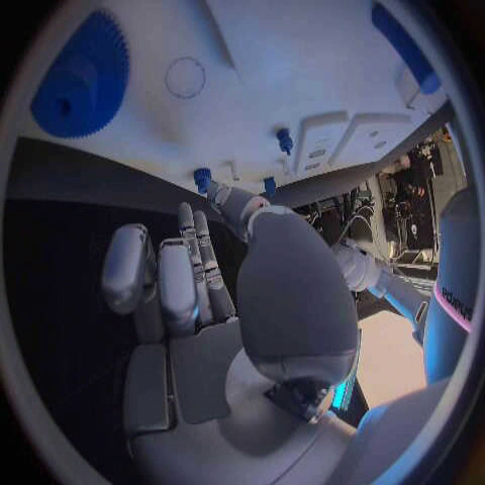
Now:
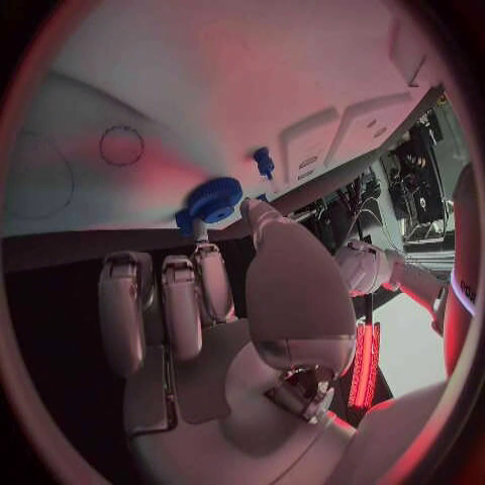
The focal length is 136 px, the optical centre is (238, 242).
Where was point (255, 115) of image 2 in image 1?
[289, 99]
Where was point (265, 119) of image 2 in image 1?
[294, 105]
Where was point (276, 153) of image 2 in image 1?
[295, 135]
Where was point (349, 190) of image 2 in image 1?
[344, 200]
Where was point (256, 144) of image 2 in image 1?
[281, 123]
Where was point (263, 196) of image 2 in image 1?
[271, 179]
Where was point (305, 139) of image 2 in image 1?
[320, 131]
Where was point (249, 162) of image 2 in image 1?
[272, 138]
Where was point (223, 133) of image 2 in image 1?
[263, 105]
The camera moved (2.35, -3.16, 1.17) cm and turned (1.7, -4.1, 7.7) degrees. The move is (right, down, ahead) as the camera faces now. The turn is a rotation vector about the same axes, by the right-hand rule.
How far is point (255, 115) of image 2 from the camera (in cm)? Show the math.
Same point in image 1: (289, 99)
Lens distortion: too large to triangulate
Depth ~ 7.0 cm
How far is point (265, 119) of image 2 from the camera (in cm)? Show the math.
Same point in image 1: (294, 105)
Lens distortion: too large to triangulate
Depth ~ 7.5 cm
